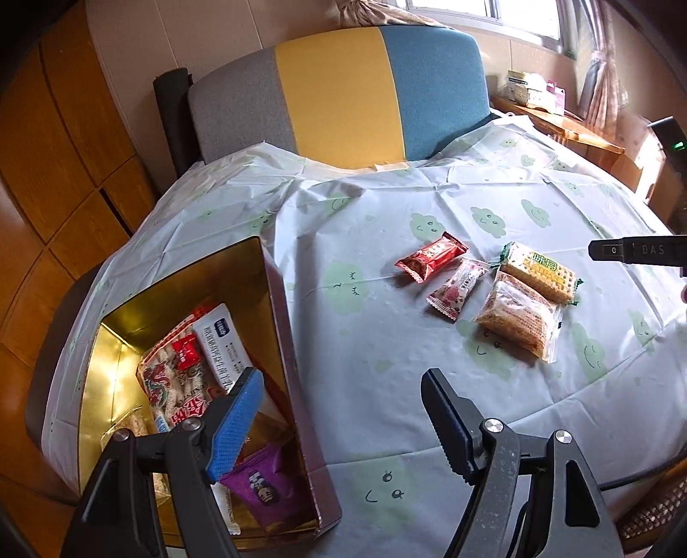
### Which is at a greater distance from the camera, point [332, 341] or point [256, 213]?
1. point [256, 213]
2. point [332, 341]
1.

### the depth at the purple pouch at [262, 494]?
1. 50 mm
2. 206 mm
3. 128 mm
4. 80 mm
3.

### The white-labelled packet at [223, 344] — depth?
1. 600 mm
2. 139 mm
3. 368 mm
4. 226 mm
4.

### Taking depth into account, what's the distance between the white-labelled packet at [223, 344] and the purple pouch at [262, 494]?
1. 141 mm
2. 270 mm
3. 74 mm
1.

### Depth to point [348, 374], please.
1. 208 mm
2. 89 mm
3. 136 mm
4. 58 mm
1.

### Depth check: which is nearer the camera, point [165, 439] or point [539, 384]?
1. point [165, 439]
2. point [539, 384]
1.

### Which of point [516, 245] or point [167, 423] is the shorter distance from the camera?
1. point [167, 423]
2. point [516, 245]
1.

